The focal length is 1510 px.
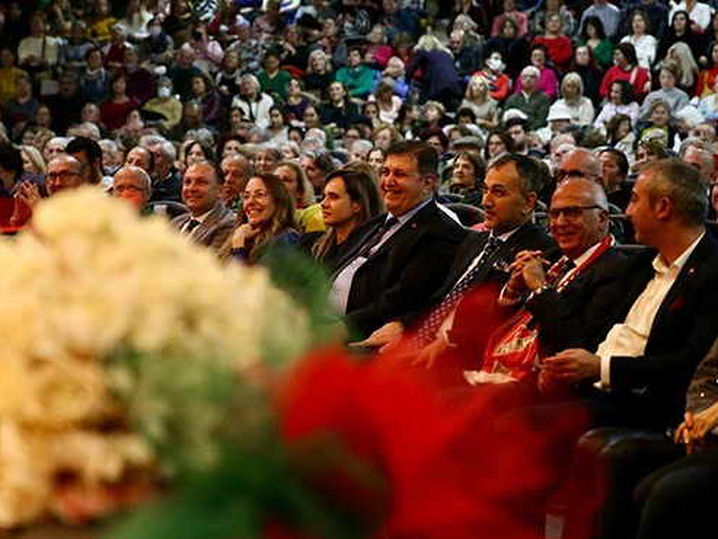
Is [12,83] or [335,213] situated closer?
[335,213]

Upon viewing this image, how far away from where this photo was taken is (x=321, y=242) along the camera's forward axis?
259 inches

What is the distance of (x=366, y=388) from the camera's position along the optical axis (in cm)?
126

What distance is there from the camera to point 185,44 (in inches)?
689

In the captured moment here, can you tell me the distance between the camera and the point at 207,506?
1227 millimetres

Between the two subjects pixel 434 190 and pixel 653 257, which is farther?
pixel 434 190

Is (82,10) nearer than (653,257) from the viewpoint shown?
No

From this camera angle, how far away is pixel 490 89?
630 inches

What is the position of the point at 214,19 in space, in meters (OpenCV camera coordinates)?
(-1.79, -3.11, 18.85)

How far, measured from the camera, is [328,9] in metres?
18.8

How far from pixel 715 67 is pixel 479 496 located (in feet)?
45.9

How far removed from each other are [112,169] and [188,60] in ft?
17.1

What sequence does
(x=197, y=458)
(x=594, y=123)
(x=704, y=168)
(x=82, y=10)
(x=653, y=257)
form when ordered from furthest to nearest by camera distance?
(x=82, y=10) > (x=594, y=123) > (x=704, y=168) > (x=653, y=257) > (x=197, y=458)

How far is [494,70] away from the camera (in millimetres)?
16507

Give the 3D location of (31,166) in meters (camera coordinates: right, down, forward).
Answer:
(-2.24, -0.70, 10.37)

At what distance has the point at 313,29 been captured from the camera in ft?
60.8

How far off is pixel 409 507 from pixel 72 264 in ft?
1.16

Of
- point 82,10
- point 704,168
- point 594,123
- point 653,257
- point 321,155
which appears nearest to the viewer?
point 653,257

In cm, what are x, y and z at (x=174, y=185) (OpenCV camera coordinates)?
(-125, -57, 1024)

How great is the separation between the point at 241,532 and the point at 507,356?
3723 millimetres

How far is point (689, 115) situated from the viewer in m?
13.0

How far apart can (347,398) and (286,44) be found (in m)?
17.0

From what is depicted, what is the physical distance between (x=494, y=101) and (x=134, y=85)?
3.99 metres
